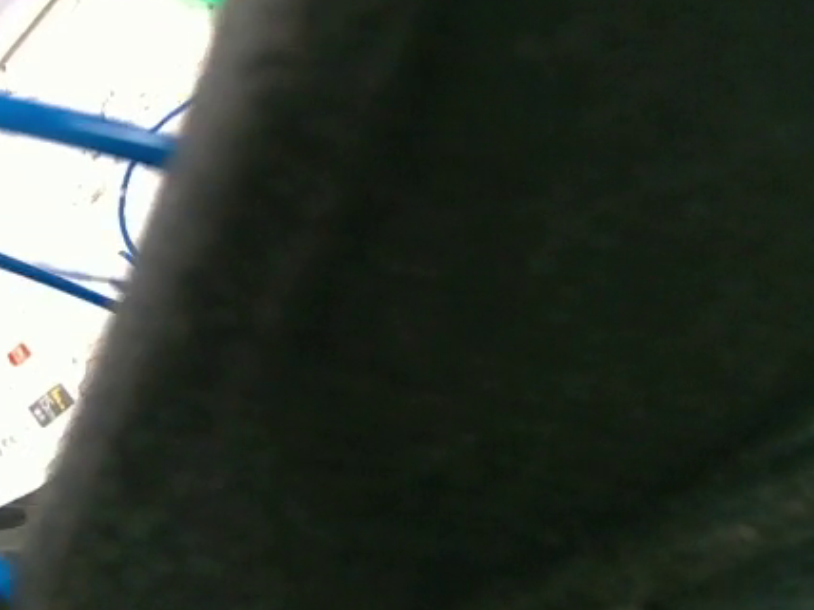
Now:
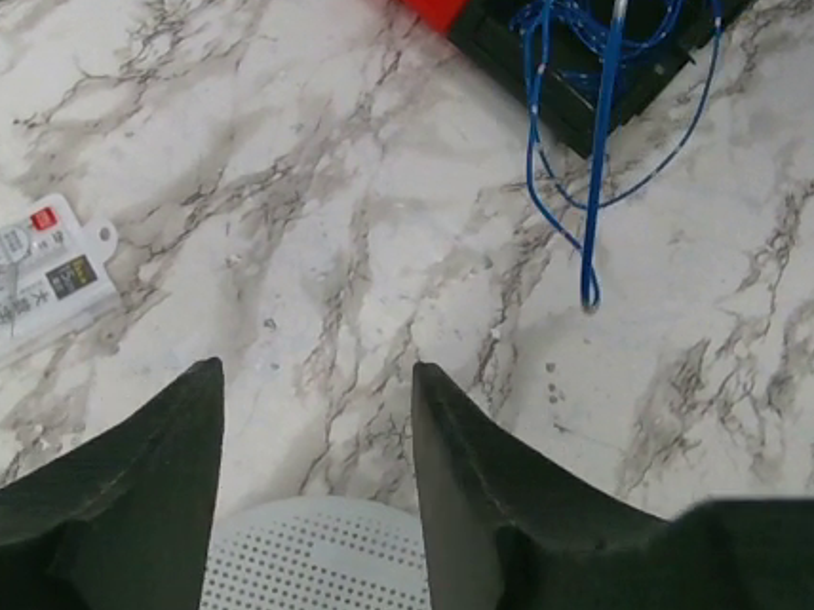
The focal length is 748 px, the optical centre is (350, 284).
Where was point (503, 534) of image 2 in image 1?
on the gripper
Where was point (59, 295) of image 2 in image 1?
[43, 425]
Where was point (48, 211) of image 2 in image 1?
[22, 346]
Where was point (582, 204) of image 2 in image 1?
hidden
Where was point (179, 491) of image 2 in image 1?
on the gripper
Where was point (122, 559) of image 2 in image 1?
on the gripper
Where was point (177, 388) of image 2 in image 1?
on the gripper
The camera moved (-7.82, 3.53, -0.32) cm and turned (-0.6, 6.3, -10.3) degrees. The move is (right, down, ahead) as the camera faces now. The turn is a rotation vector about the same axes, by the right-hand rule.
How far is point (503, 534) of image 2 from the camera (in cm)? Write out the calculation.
In image 1: it moves with the camera, so can't triangulate
Depth by eye ≈ 6.6 cm
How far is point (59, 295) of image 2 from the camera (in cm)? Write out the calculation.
In image 1: (43, 425)
Lens distortion: small
Corrected for the turn = (43, 425) rotated by (0.6, -6.3, 10.3) degrees = (-78, 357)
Parallax in x = -78 - 59 = -137 px
Pixels from centre = -78 - 350 = -428 px
Depth = (focal length · move right - pixels from centre · move ahead) / parallax = (748 · (-7.82) - (-428) · (-0.32)) / (-137) = (-5849.36 - 136.96) / (-137) = -5986.32 / (-137) = 43.7 cm
